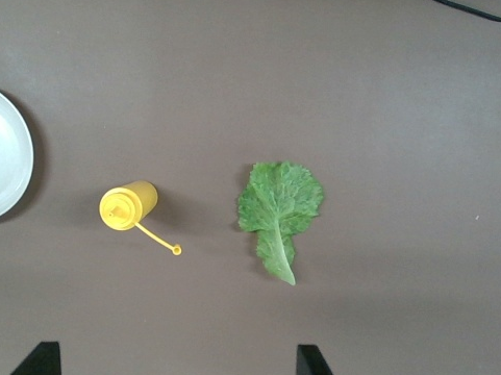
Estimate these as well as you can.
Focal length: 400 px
Consider two statements: the yellow squeeze bottle seen at [126, 204] is to the right of the leaf seen at [281, 199], and the yellow squeeze bottle seen at [126, 204] is to the left of the leaf seen at [281, 199]. Which statement holds, the first claim or the second claim?
The second claim.
From the camera's view, would pushing the yellow squeeze bottle seen at [126, 204] on its left side make it slide toward the leaf seen at [281, 199]?
Yes.
